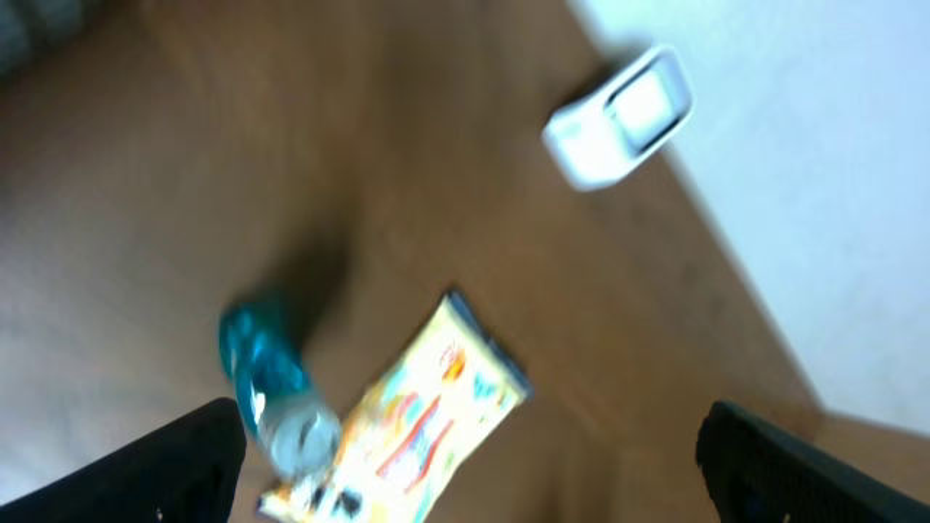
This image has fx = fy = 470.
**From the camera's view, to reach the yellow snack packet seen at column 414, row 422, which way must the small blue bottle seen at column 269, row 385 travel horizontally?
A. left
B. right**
B

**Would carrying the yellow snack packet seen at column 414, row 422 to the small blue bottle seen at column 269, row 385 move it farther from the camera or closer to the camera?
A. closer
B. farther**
A

